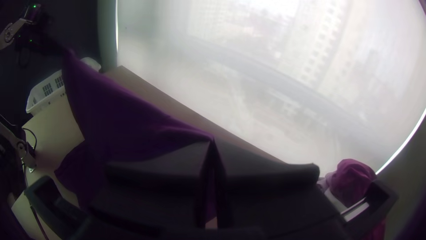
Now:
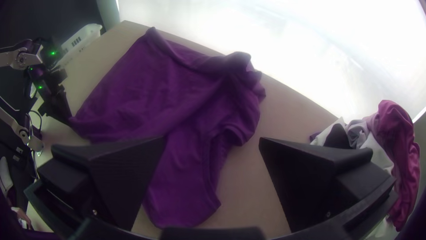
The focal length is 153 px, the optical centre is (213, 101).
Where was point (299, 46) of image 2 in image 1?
[275, 114]
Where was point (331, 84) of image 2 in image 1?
[303, 146]
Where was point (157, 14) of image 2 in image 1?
[152, 69]
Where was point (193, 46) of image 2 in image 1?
[180, 112]
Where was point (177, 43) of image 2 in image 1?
[167, 107]
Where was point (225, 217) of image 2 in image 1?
out of view
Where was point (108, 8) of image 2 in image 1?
[108, 48]
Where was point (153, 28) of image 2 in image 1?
[147, 88]
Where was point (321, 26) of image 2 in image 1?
[297, 95]
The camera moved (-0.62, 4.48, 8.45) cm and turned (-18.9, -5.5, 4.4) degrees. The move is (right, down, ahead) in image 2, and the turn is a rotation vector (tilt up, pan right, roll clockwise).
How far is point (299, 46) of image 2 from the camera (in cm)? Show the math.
Same point in image 1: (275, 114)
Lens distortion: too large to triangulate
Depth ~ 47.7 cm
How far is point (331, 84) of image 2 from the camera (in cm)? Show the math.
Same point in image 1: (303, 146)
Lens distortion: too large to triangulate
Depth ~ 46.3 cm
